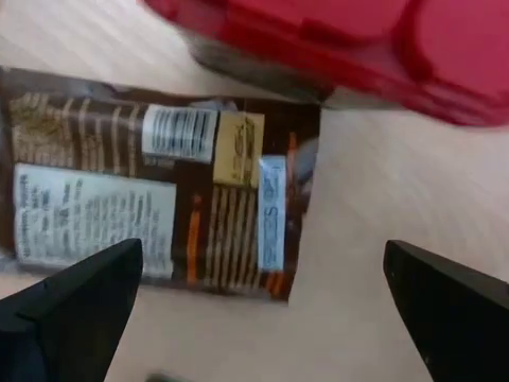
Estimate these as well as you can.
### Am I, at my fingertips, closer than 2.6cm to the brown packet near (x=128, y=175)? Write 1 for yes and 0 for no.
0

